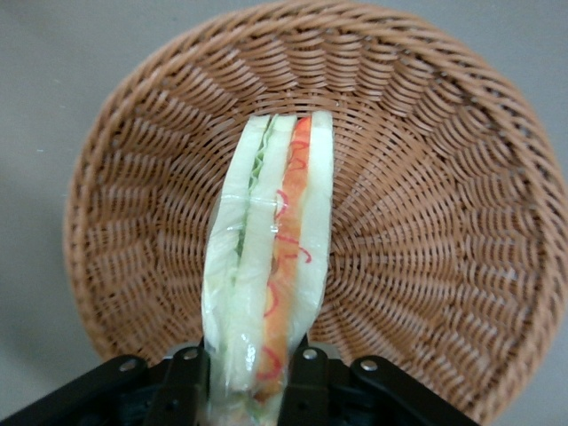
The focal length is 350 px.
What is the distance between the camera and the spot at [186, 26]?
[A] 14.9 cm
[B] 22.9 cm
B
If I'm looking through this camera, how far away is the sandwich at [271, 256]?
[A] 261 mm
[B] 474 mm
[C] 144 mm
C
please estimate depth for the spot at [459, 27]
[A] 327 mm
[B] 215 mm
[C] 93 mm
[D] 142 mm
B
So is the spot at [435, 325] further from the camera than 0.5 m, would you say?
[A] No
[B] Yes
A
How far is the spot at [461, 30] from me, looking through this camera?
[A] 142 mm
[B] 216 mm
B
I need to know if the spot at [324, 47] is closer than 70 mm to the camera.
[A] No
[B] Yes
A
